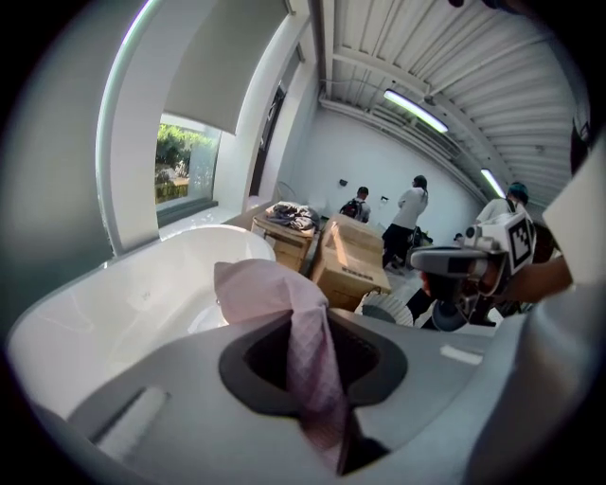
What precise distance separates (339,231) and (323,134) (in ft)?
8.413

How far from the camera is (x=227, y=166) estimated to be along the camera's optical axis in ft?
3.578

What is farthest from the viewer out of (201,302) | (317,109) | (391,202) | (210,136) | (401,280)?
(391,202)

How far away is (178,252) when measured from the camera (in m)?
0.582

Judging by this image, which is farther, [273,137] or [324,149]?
[324,149]

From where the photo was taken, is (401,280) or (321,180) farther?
(321,180)

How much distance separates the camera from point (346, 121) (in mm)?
2438

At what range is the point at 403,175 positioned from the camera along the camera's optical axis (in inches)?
108.65

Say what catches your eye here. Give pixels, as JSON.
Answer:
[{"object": "quilted cloth", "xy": [306, 356]}]

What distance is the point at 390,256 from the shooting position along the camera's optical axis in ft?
6.485

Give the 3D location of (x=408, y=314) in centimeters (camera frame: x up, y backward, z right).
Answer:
(-50.9, -79.2, 70.2)

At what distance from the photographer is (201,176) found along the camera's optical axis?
1.013m

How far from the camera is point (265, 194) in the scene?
1.949 metres

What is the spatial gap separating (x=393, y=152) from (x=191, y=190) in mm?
3655

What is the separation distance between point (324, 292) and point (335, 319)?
0.943m

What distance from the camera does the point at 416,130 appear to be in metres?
1.880

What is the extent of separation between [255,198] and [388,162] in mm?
2921

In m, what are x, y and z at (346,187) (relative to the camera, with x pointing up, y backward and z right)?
(1.214, -3.043, 0.898)
